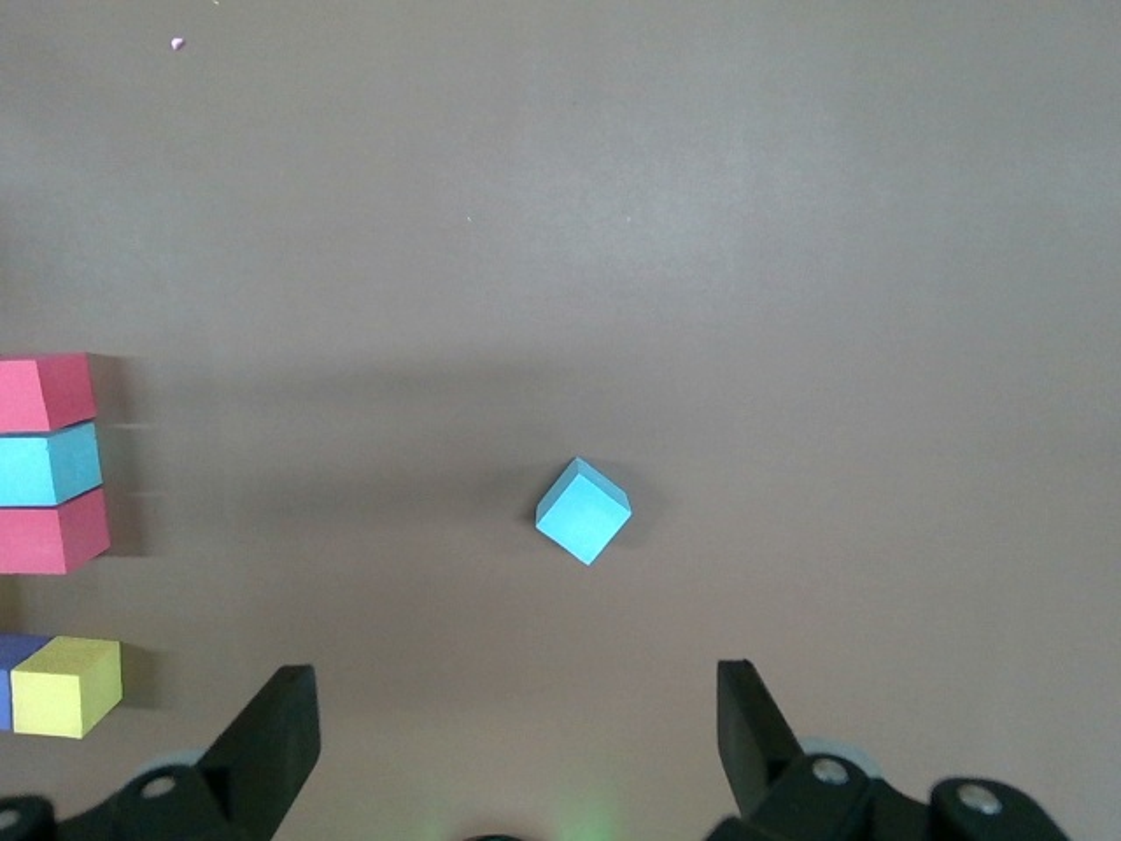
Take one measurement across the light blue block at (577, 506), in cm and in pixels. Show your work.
True span: about 6.8 cm
Endpoints: (551, 486), (613, 535)
Apparent span = sqrt((613 - 551)^2 + (535 - 486)^2) = 79 px
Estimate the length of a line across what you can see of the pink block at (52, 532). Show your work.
True span: about 5.6 cm
Endpoints: (47, 509), (61, 573)
Apparent span = sqrt((61 - 47)^2 + (573 - 509)^2) = 66 px
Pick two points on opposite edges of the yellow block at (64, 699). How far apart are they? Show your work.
True span: about 8.5 cm
Endpoints: (61, 735), (70, 639)
Apparent span = sqrt((70 - 61)^2 + (735 - 639)^2) = 96 px
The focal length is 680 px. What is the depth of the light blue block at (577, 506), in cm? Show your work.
Depth = focal length * true span / apparent span = 680 * 6.8 / 79 = 58.5 cm
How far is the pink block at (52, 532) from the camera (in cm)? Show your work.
Depth = focal length * true span / apparent span = 680 * 5.6 / 66 = 57.7 cm
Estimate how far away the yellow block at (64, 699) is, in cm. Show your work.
Depth = focal length * true span / apparent span = 680 * 8.5 / 96 = 60.2 cm
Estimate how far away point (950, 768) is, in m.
0.697
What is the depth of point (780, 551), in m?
0.646
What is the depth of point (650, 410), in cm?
61.7
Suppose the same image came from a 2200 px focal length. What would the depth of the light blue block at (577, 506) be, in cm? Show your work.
Depth = focal length * true span / apparent span = 2200 * 6.8 / 79 = 189.4 cm
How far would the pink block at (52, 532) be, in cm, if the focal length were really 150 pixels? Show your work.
Depth = focal length * true span / apparent span = 150 * 5.6 / 66 = 12.7 cm
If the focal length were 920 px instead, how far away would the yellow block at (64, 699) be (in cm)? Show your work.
Depth = focal length * true span / apparent span = 920 * 8.5 / 96 = 81.5 cm
